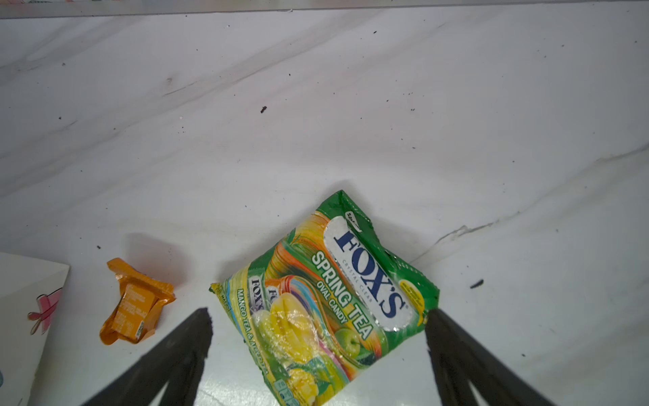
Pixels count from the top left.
> what is distance of the crumpled orange sachet to the camera
Answer in centimetres.
20.8 cm.
> What depth does the camera see point [314, 246] at? Answer in centimetres.
19.0 cm.
> Point to a green packet.
[327, 299]
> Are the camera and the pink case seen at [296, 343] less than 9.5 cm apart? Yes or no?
I can't find the pink case in this picture.
> Can you tell how far point [77, 267] is from the camera? Answer in centimetres.
23.5 cm.
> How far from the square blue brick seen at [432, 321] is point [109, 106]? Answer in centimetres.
I'd need a view that shows the square blue brick, and this one doesn't.
